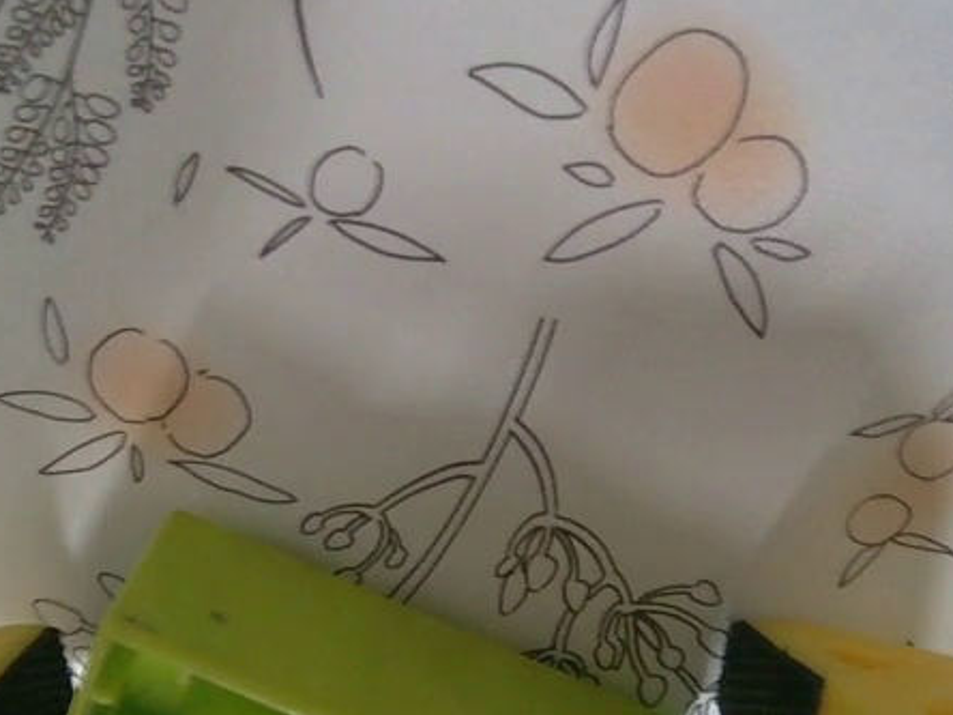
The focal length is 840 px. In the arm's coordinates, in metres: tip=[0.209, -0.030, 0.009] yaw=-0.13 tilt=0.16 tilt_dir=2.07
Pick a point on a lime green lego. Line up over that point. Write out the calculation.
Lime green lego: pixel (275, 709)
Going straight down, the gripper lands at: (399, 658)
Gap right in the picture ≈ -0.008 m
Gap up in the picture ≈ 0.010 m, ignoring height (the point only appears below the landing spot because of the viewpoint)
Picture right, in the arm's axes = (cos(yaw), sin(yaw)) = (cos(-0.13), sin(-0.13)) = (0.992, -0.130)
Picture up, in the arm's axes = (-sin(yaw), cos(yaw)) = (0.130, 0.992)
Move = gap right · picture right + gap up · picture up = -0.008 · (0.992, -0.130) + 0.010 · (0.130, 0.992) = (-0.007, 0.011) m
Target = tip + move = (0.209, -0.030) + (-0.007, 0.011) = (0.202, -0.019) m
Length of the move = √((-0.007)² + 0.011²) = 0.013 m
Lined up before moving (within 0.02 m)? 0.013 < 0.02, so yes
